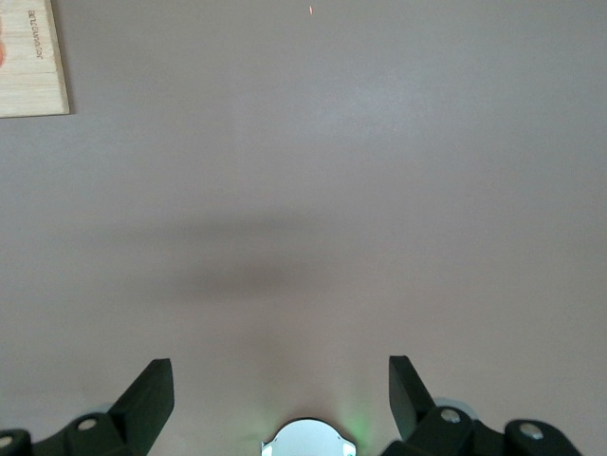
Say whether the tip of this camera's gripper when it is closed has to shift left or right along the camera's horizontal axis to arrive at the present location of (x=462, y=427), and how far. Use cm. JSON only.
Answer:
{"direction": "right", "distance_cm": 5.3}

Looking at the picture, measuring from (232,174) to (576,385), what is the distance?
755 mm

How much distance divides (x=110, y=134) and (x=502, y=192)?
0.680 meters

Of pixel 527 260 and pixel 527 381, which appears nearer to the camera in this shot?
pixel 527 260

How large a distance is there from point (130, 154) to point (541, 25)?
70.0 centimetres

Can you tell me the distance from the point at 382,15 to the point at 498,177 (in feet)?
1.067

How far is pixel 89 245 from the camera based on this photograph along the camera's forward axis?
67.1 cm

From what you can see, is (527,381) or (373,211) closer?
(373,211)

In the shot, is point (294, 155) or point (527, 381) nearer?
point (294, 155)

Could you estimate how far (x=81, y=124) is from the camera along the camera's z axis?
24.63 inches

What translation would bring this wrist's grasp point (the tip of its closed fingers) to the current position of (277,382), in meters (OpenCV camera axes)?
(-0.045, 0.240, 0.554)

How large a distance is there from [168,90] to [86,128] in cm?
16.0

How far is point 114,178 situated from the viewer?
64.3 centimetres

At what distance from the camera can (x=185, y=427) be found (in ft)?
2.454

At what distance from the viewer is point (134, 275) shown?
2.232 feet

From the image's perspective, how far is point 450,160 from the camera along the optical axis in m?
0.616

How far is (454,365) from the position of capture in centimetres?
69.5

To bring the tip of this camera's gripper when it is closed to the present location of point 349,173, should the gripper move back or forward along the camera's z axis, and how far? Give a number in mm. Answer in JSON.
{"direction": "forward", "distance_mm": 464}

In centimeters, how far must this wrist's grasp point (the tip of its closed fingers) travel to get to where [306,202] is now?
48.9

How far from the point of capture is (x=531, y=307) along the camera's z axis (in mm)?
665

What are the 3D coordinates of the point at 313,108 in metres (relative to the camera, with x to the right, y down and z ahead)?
(0.013, -0.200, 0.607)

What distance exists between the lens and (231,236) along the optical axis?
2.159 feet

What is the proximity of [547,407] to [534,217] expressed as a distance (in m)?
0.381

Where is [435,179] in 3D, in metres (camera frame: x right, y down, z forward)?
(0.221, -0.086, 0.624)

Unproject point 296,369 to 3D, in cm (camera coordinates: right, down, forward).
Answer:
(-1.8, 27.0, 71.0)
